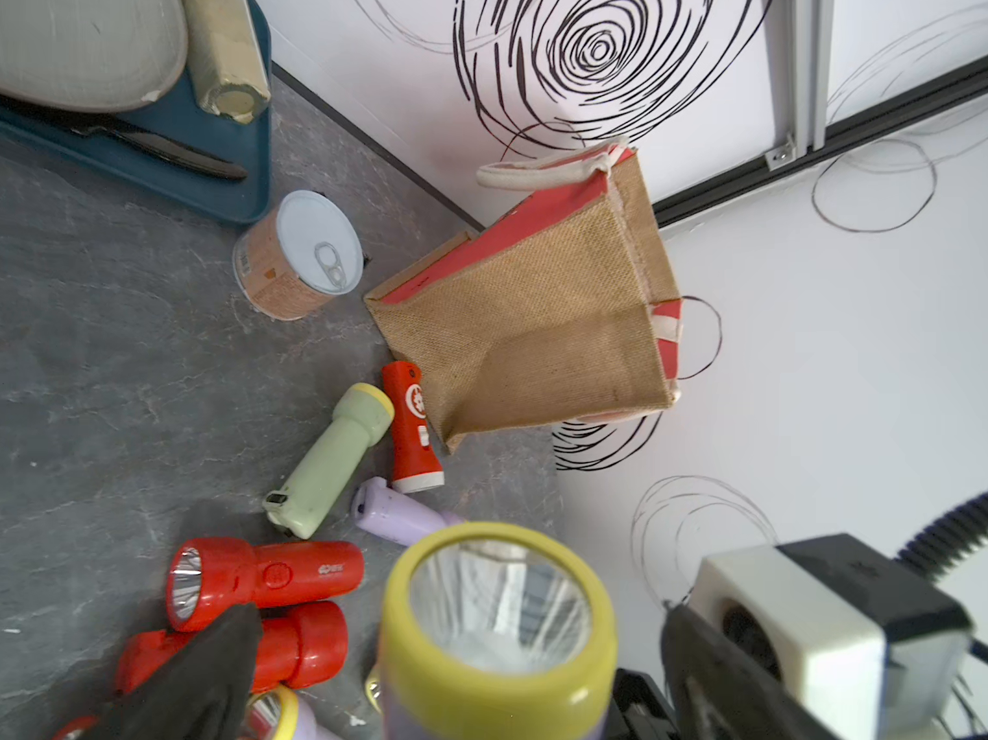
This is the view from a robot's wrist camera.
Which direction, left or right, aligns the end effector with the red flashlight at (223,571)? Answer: left
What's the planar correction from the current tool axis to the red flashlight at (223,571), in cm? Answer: left 12.9 centimeters and down 11.1 centimeters
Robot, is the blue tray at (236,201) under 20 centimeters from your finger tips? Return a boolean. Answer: false
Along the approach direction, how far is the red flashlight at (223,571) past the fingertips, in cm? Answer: 10.5 centimeters
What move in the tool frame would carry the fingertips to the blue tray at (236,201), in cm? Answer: left 17.3 centimeters, up 4.6 centimeters and forward 29.6 centimeters
